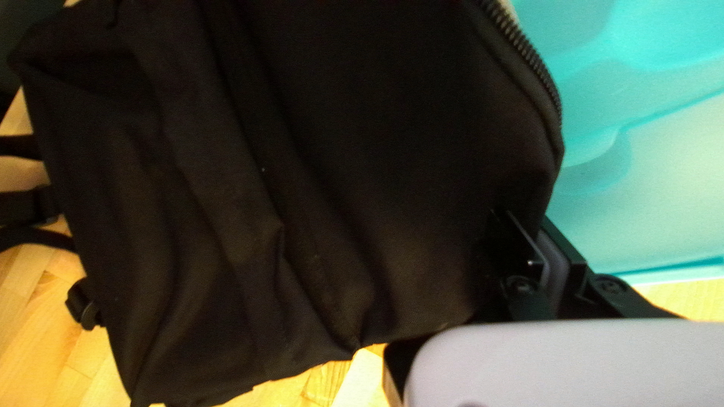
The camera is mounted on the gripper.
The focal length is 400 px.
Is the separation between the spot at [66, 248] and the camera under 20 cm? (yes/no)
no
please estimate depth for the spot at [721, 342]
7.6 cm
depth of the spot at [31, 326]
35.3 cm
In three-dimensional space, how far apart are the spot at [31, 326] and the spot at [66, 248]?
7.7 cm
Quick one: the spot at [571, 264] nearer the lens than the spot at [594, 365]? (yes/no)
no
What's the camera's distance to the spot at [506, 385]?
6.9 cm
